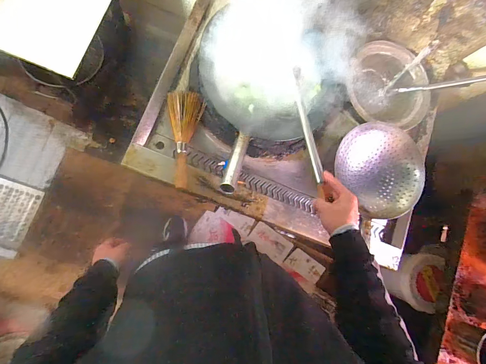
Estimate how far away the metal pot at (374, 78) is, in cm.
91.8
